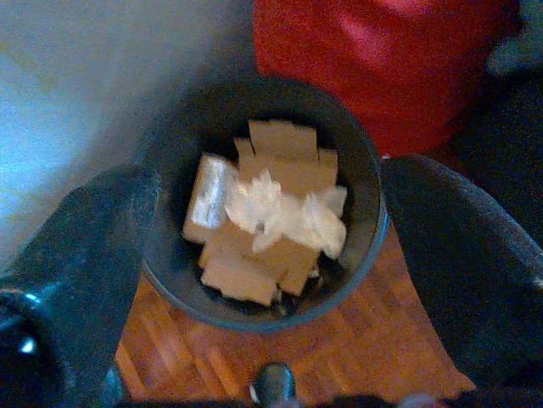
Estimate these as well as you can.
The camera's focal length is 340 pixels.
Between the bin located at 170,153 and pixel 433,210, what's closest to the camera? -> pixel 433,210
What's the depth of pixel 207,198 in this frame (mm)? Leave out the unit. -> 510
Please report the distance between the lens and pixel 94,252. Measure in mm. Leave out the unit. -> 64
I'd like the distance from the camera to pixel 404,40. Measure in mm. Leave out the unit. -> 346
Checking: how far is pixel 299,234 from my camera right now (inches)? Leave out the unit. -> 19.5
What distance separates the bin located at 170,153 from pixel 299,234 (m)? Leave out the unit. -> 0.208
